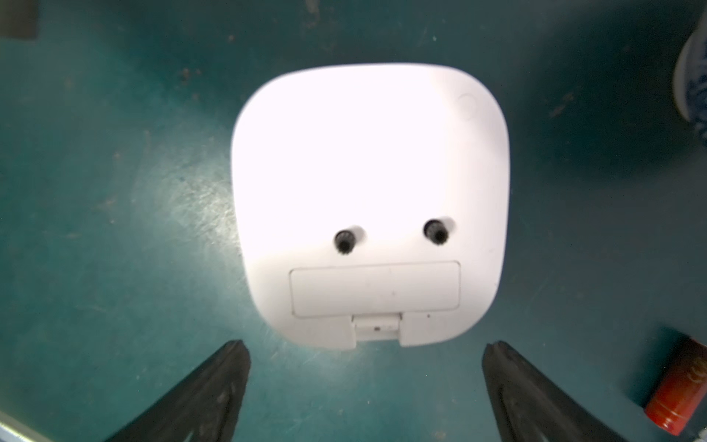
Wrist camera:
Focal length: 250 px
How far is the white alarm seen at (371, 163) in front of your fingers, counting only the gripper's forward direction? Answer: about 1.8 centimetres
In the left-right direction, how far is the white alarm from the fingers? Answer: right by 0.3 centimetres
